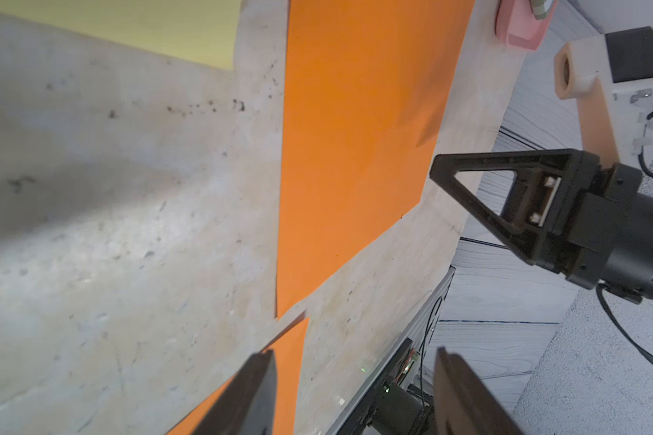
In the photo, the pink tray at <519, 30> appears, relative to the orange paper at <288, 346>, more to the right.
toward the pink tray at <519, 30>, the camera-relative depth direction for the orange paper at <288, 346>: farther
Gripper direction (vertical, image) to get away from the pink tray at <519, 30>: down.
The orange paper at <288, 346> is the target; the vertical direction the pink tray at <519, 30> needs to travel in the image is down.
